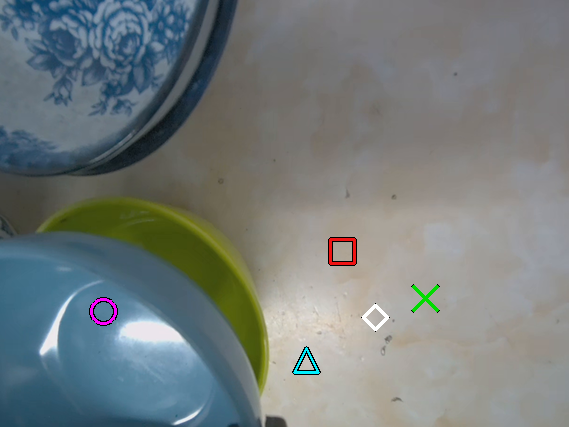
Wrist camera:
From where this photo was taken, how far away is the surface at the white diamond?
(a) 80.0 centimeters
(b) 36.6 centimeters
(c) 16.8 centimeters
c

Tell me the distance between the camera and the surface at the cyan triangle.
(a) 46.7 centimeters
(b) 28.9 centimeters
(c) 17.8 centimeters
c

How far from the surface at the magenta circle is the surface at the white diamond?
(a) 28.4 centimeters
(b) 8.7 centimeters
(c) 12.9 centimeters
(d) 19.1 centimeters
c

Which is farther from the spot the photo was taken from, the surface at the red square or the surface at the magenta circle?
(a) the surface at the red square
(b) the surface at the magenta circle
a

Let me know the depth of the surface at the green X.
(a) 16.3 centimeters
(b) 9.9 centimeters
a

